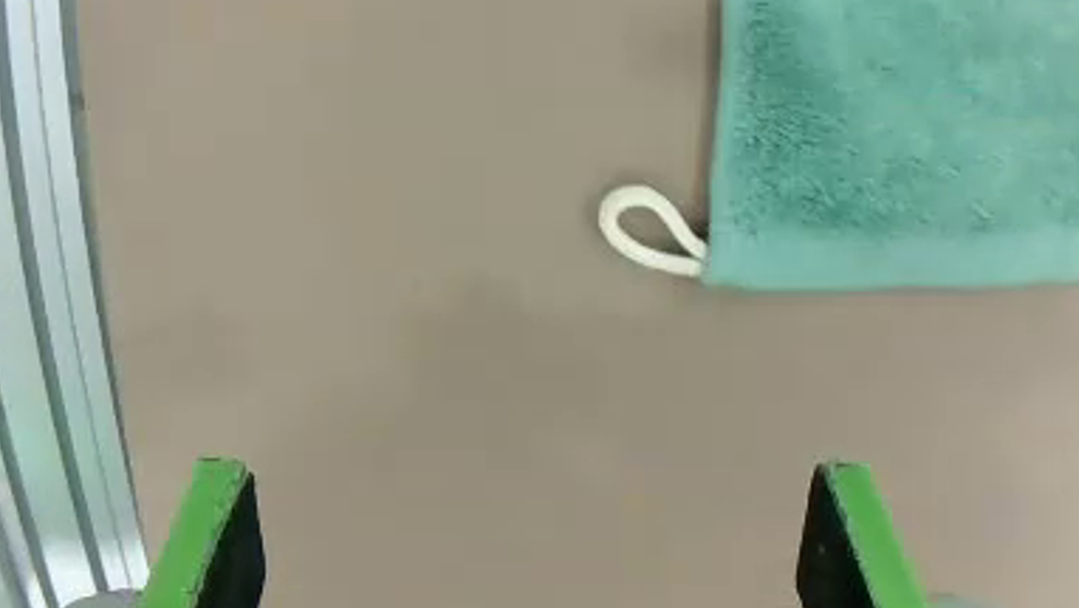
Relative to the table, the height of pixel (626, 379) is 0.000 m.
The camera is 0.251 m above the table.
